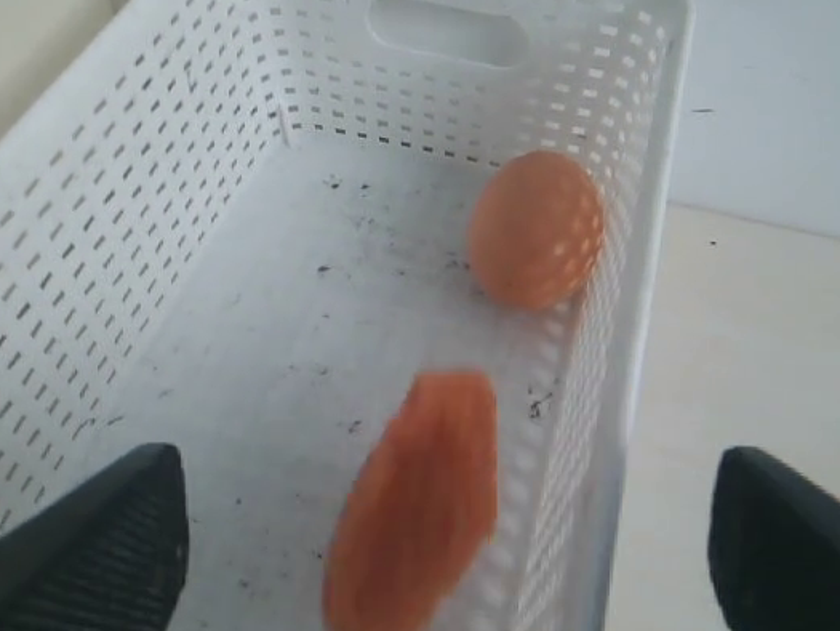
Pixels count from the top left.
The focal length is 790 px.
how far forward along the gripper's pointing direction is the basket located at 202,257 relative to the finger tips
Use a full sentence.
In the pointing direction, the distance still to close between the jaws and the basket located at 202,257 is 15.3 cm.
how far forward along the gripper's pointing direction is the brown egg located at 536,218 relative to the finger tips
Use a full sentence.
In the pointing direction, the distance still to close between the jaws and the brown egg located at 536,218 is 13.0 cm.
Distance and direction, both horizontal and vertical, from the gripper's aim to the brown egg located at 536,218? Use a full sentence.
Lining up the fingers on the brown egg located at 536,218 means moving them 2.7 cm to the right and 0.8 cm up.
how much to nudge the hand left or right for the basket located at 202,257
Use a full sentence.
The side offset from the fingertips to the basket located at 202,257 works out to 8.2 cm to the left.
